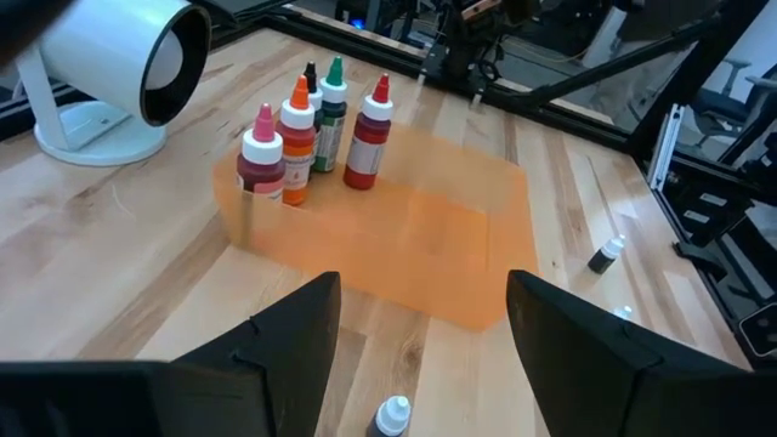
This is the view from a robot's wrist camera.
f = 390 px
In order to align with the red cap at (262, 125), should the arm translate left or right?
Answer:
The side of the gripper that the red cap at (262, 125) is on is the left.
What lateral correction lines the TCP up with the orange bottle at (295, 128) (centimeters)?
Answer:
Relative to the jaws, the side-to-side position of the orange bottle at (295, 128) is 8.9 centimeters left.
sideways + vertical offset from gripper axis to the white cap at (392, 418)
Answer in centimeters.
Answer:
The alignment correction needed for the white cap at (392, 418) in the tool frame is 0.9 centimeters left and 11.8 centimeters down.
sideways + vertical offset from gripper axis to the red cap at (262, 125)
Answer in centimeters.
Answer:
To center the red cap at (262, 125) on the tool axis, the gripper moves 9.7 centimeters left and 2.6 centimeters up.
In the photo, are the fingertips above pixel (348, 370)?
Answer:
Yes.
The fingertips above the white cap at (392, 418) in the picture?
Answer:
Yes.
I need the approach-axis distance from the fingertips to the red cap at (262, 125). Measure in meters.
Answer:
To be level with the red cap at (262, 125), the gripper must still advance 0.175 meters.
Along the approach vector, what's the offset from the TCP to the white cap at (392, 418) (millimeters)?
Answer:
In the pointing direction, the distance still to close between the jaws and the white cap at (392, 418) is 68 millimeters.
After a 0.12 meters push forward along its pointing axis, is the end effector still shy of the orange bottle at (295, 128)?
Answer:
Yes.
